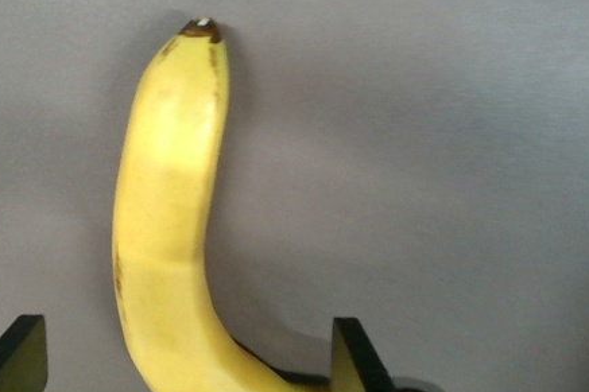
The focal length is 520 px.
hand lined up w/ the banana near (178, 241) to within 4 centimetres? yes
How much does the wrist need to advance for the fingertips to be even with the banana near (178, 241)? 0.036 metres ahead.
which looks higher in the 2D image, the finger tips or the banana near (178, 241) The banana near (178, 241) is higher in the 2D image.
